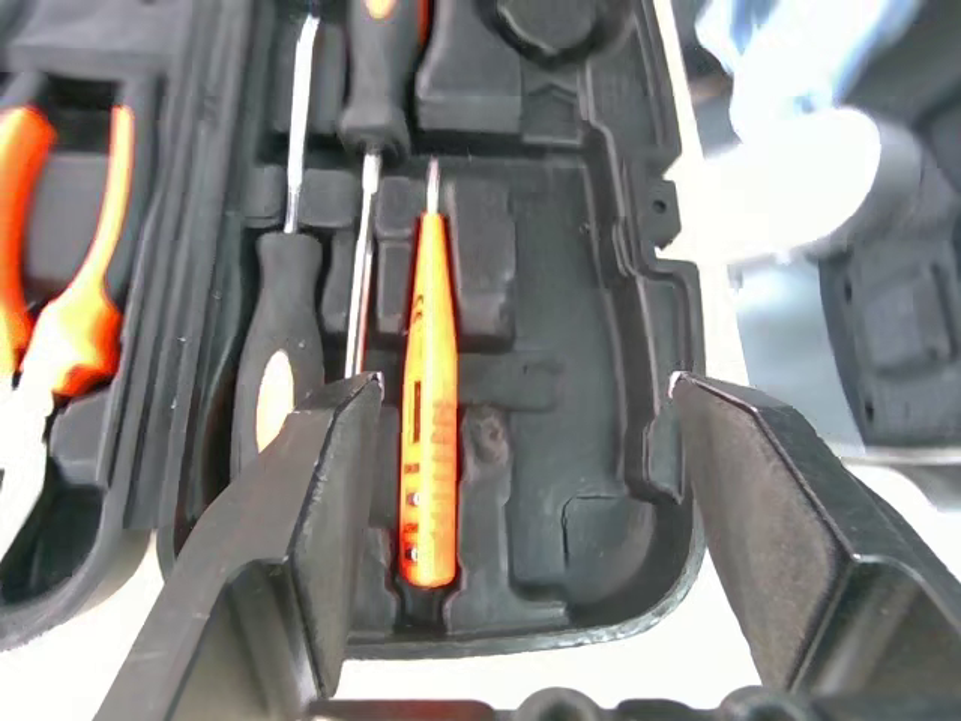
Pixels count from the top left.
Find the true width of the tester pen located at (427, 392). 1.5 cm
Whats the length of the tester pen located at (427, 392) 12.6 cm
